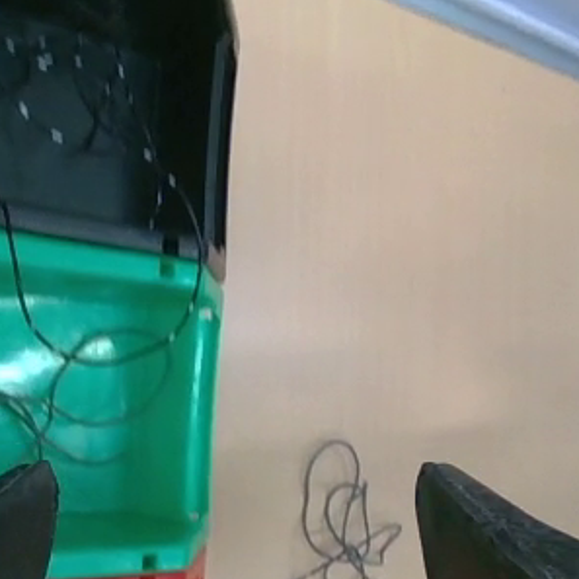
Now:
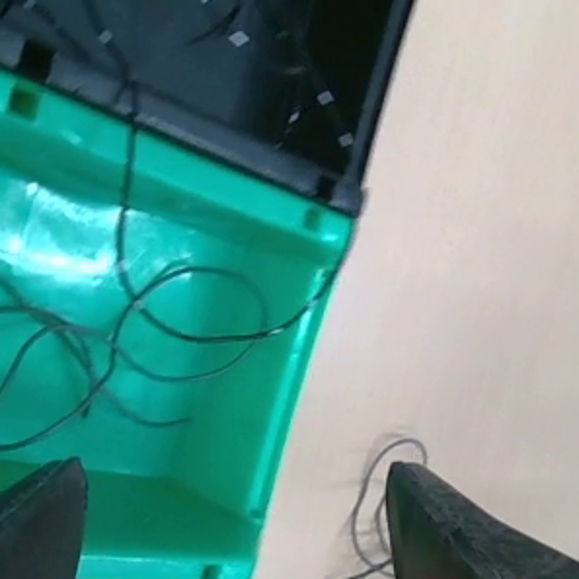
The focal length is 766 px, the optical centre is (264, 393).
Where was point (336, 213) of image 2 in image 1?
[187, 262]
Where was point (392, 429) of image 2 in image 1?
[319, 435]
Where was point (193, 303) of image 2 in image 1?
[111, 360]
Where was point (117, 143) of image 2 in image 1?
[1, 245]
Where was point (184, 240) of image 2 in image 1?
[93, 313]
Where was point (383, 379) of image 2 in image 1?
[297, 394]
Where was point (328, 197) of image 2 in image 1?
[176, 251]
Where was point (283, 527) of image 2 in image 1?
[238, 536]
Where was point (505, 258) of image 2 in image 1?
[385, 272]
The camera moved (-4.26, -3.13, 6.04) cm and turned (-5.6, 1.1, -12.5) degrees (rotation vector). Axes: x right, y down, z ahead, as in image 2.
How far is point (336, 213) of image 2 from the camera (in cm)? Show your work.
Match in image 1: (187, 262)
Lens distortion: small
Without the rotation = (187, 262) rotated by (5.6, -1.1, 12.5) degrees = (210, 168)
Disparity in x = 210 - 336 = -126 px
Pixels from centre = 210 - 264 = -54 px
Depth = (focal length · move right - pixels from centre · move ahead) / disparity = (766 · (-4.26) - (-54) · 6.04) / (-126) = (-3263.16 - (-326.16)) / (-126) = -2937 / (-126) = 23.3 cm
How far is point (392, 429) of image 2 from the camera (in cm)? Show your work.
Match in image 1: (319, 435)
Lens distortion: small
Without the rotation = (319, 435) rotated by (5.6, -1.1, 12.5) degrees = (302, 370)
Disparity in x = 302 - 392 = -90 px
Pixels from centre = 302 - 264 = 38 px
Depth = (focal length · move right - pixels from centre · move ahead) / disparity = (766 · (-4.26) - 38 · 6.04) / (-90) = (-3263.16 - 229.52) / (-90) = -3492.68 / (-90) = 38.8 cm
